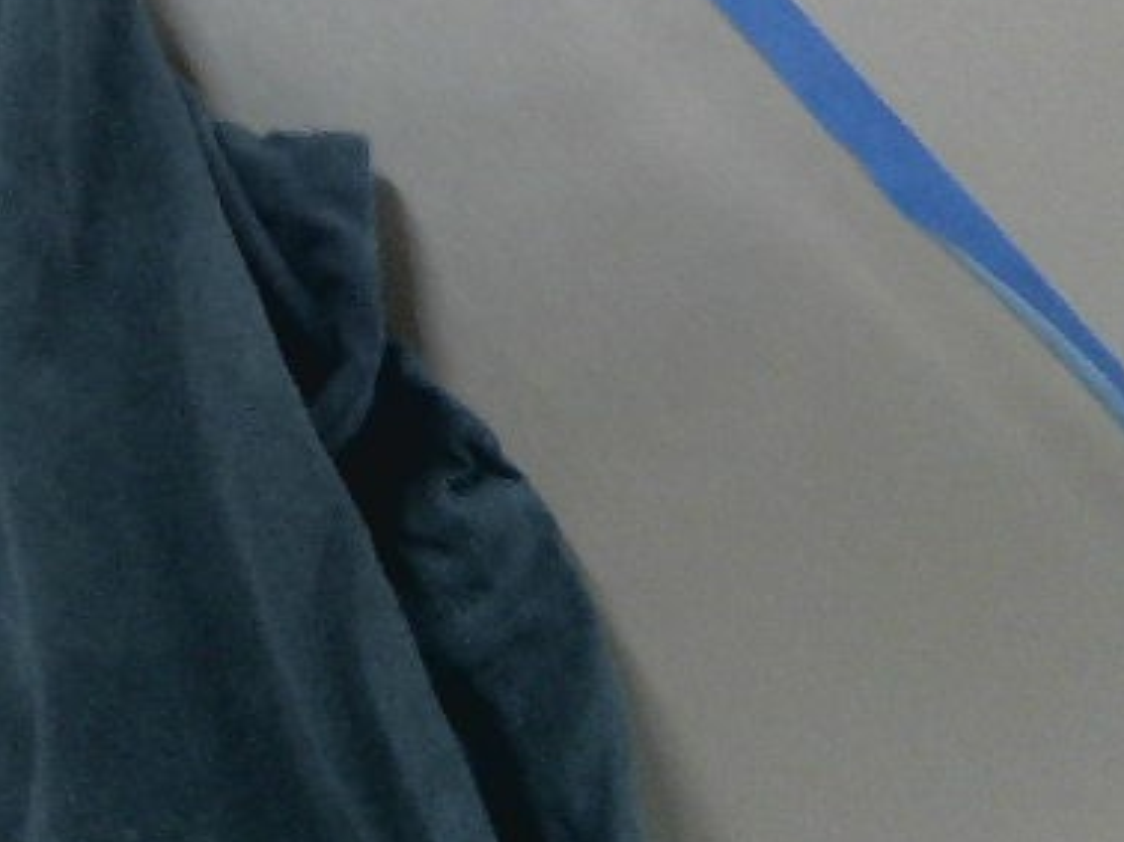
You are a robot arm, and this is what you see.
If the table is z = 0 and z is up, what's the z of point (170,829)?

Around 48 millimetres

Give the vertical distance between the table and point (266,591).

Around 46 millimetres

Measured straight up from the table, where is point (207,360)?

Around 39 millimetres

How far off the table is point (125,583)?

Around 46 millimetres

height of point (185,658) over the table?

Around 47 millimetres

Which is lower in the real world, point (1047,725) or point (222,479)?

Point (1047,725)

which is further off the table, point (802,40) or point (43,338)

Point (43,338)

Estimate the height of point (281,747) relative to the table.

Around 47 millimetres

